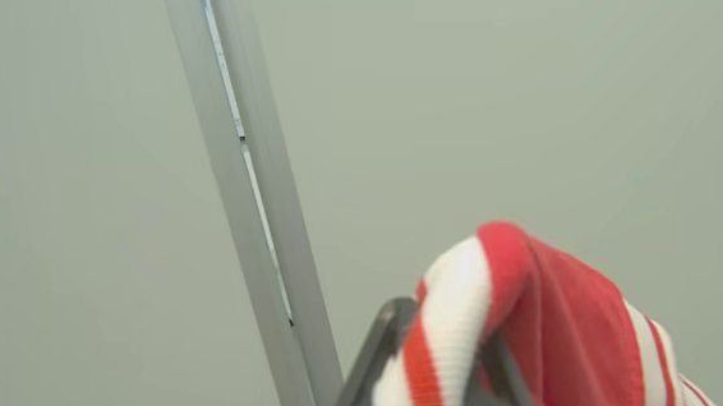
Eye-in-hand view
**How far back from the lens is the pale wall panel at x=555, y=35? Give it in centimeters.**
76.9 centimeters

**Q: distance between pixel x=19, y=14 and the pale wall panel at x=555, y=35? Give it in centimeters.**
55.9 centimeters

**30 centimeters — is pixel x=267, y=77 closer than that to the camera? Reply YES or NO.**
NO

